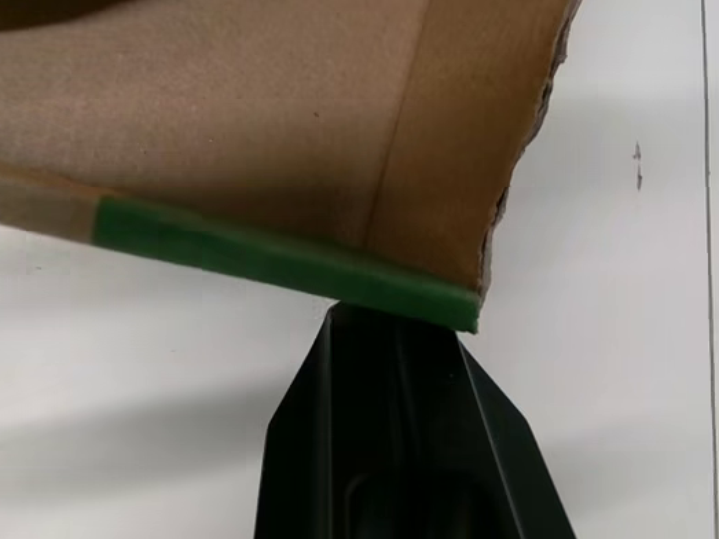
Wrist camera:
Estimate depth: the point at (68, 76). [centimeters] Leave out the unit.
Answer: 9.6
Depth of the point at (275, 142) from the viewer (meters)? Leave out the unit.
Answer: 0.110
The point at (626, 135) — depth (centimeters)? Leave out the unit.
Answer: 14.4
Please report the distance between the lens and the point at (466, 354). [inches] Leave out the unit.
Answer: 2.9
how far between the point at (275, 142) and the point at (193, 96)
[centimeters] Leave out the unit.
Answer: 1.9
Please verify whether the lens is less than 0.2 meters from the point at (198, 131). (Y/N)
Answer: Y
